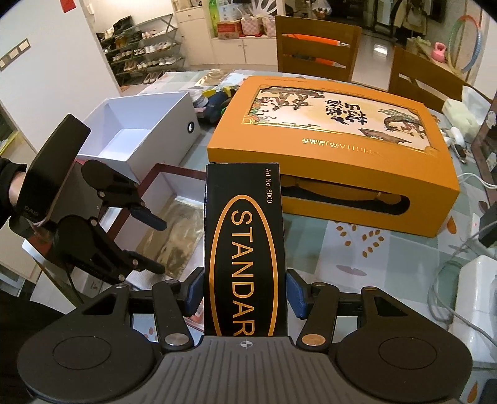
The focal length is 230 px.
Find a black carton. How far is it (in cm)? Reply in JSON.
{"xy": [244, 260], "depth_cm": 13.0}
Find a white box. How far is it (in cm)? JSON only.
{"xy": [137, 132], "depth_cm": 53.6}
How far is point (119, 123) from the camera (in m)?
0.54
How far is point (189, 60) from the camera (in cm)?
231.1
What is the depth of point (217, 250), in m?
0.13
